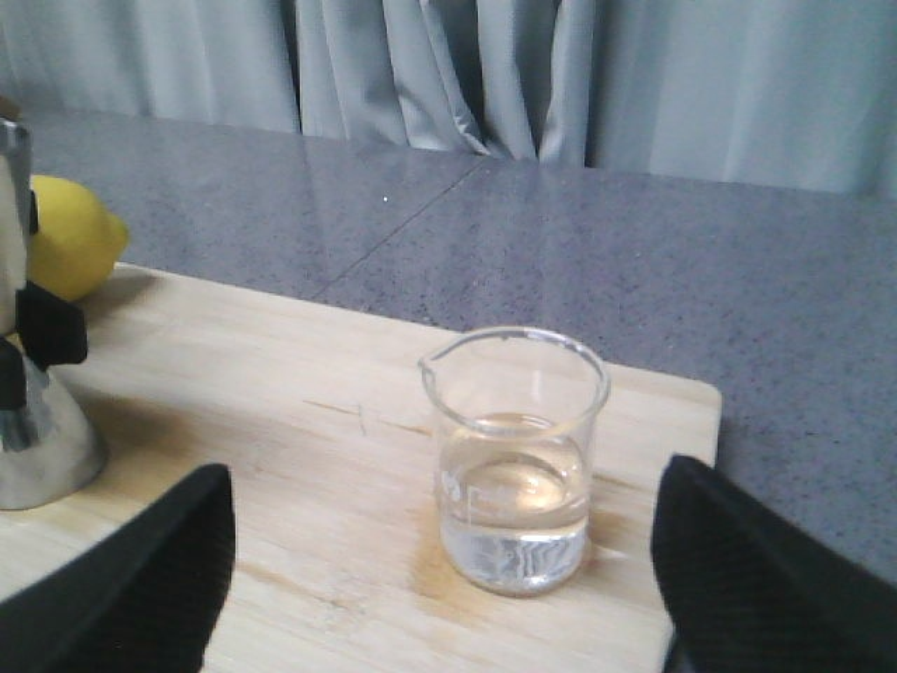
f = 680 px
Check whether the lemon located at 79,241 sits less than 0.2 m away from the jaw tips. Answer yes or no. no
Find: distance between gripper tips and the jigger located at 51,452. approx. 0.169 m
